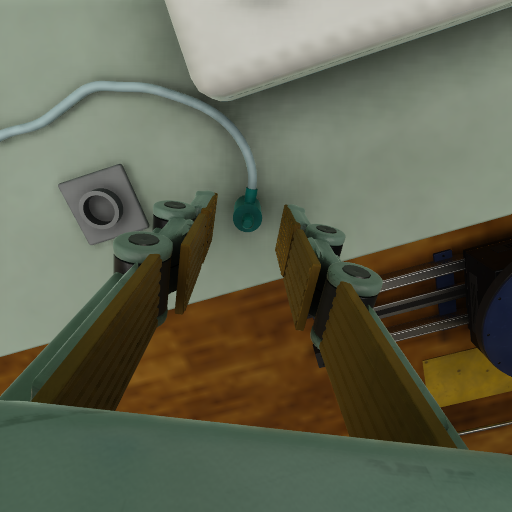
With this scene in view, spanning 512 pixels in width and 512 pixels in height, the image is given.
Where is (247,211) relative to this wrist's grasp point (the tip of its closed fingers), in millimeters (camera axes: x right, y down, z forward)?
(-1, -18, 30)

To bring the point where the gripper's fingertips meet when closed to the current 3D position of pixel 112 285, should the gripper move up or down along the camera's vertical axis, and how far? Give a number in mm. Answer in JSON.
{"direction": "down", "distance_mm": 22}

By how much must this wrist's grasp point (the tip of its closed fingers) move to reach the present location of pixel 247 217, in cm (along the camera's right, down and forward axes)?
(0.0, -1.2, 2.0)

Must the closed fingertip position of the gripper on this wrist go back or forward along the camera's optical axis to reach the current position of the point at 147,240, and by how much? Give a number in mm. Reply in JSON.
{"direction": "back", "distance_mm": 76}

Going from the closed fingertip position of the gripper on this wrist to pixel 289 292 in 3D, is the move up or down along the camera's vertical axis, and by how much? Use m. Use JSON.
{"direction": "down", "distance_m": 0.030}

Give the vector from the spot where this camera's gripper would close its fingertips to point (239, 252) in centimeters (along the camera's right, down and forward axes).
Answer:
(-0.8, 1.0, 7.2)

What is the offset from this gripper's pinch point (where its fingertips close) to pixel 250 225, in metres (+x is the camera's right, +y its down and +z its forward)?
(0.002, -0.007, 0.021)

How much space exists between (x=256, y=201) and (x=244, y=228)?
24 mm

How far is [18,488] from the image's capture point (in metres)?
0.024

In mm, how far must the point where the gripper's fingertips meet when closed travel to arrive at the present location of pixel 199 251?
47

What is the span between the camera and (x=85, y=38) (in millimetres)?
212

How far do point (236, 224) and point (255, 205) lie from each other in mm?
18

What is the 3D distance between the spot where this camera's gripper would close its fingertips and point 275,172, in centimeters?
7.0

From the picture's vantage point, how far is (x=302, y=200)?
256mm

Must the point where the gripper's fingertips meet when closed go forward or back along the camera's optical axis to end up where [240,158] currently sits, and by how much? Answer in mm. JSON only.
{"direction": "forward", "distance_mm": 43}

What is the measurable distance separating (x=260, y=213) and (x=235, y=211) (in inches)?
0.67

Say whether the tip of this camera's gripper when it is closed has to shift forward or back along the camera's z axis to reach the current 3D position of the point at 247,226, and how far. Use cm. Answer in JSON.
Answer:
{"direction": "forward", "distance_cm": 2.1}

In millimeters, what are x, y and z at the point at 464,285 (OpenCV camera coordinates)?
(723, 102, 1176)

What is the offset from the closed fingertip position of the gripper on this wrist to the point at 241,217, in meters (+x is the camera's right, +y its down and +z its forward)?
(-0.005, -0.014, 0.031)

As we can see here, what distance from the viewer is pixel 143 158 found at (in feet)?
0.791
